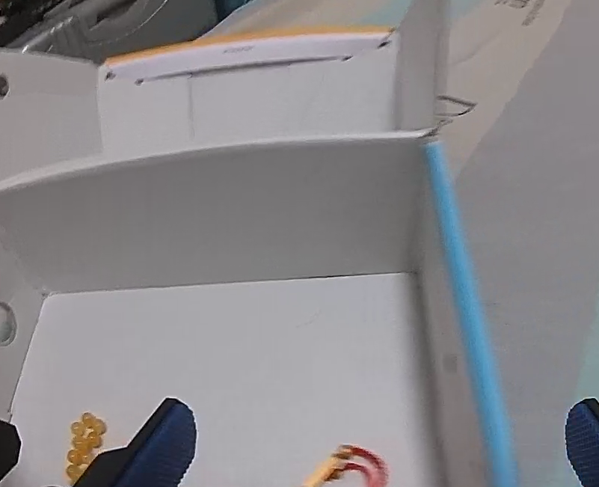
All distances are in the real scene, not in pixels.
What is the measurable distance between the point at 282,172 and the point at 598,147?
364 millimetres

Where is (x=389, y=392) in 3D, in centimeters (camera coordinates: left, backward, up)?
(-5.4, -27.1, -9.2)

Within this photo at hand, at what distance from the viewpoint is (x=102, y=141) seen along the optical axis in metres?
0.504

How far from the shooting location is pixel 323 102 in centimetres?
46.8

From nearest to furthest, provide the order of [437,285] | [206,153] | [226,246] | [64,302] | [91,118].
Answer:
1. [437,285]
2. [206,153]
3. [226,246]
4. [64,302]
5. [91,118]

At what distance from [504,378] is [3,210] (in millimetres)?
378

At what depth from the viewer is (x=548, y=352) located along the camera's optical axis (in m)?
0.269

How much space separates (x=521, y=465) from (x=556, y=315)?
116 millimetres

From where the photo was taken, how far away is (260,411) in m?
0.276

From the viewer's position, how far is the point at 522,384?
25.9cm

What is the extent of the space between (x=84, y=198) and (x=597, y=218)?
1.354ft

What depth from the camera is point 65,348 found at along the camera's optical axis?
334mm

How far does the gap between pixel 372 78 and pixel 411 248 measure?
0.752 ft

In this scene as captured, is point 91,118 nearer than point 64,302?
No

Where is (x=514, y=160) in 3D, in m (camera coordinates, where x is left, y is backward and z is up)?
(-0.207, -0.414, 0.085)

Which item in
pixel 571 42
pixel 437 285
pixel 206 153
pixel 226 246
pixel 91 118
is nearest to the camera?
pixel 437 285

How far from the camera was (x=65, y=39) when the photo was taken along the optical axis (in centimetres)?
63.0

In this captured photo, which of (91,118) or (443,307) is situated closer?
(443,307)

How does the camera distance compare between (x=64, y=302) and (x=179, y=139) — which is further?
(x=179, y=139)

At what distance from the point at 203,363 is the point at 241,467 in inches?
3.14

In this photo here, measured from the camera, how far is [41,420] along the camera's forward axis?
0.293m

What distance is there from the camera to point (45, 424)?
290 millimetres

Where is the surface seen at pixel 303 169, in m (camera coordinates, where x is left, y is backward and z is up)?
(-0.002, -0.270, 0.043)
